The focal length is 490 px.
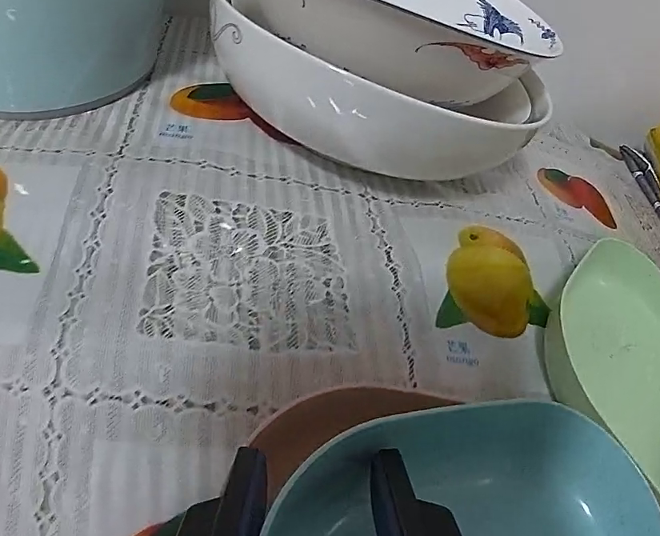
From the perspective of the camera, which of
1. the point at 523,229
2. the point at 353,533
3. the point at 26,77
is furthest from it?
the point at 523,229

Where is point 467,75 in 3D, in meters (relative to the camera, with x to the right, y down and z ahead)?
(0.060, -0.087, 0.201)

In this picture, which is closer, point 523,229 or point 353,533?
point 353,533

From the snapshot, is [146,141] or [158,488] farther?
[146,141]

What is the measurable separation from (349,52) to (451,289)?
4.46 inches

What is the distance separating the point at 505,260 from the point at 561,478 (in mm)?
122

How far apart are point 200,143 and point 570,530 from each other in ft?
0.75

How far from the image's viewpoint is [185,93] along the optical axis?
10.08 inches

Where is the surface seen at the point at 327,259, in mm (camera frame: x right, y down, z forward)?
(-1, -4, 206)

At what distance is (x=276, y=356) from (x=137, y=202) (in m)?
0.09

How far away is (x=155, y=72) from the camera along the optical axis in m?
0.26

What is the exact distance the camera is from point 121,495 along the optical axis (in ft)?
0.41

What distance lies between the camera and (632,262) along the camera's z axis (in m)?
0.25

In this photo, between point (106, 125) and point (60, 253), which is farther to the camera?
point (106, 125)

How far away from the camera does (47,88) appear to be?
0.21 m

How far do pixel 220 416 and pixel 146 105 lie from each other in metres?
0.17

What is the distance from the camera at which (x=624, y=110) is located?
43.3 cm

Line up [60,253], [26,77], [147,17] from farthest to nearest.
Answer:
1. [147,17]
2. [26,77]
3. [60,253]

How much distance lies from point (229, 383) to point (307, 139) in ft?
0.38

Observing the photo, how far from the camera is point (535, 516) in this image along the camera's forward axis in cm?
13.5

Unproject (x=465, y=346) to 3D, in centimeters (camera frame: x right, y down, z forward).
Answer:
(5.6, 3.1, 19.8)

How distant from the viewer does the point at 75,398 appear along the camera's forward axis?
0.447 feet

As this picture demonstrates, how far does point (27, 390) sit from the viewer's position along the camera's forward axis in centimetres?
13.2
